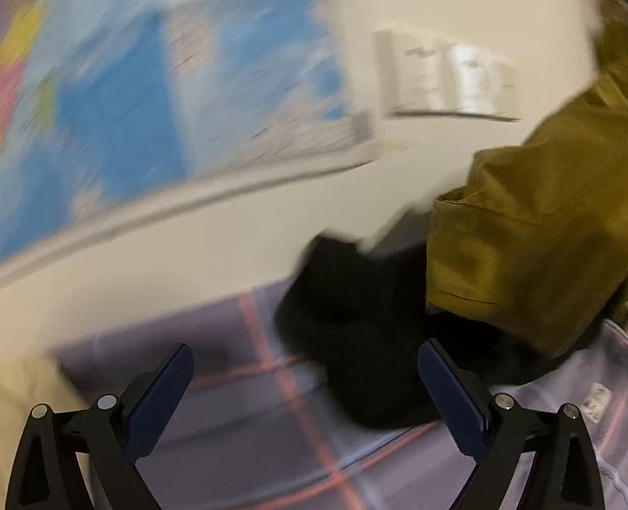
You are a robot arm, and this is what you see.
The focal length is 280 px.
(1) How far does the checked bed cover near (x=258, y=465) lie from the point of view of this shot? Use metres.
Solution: Its depth is about 0.150 m.
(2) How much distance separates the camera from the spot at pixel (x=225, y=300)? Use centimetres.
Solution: The camera is 26.1 cm from the spot at pixel (x=225, y=300).
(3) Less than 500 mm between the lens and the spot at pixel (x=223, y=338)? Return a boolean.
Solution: True
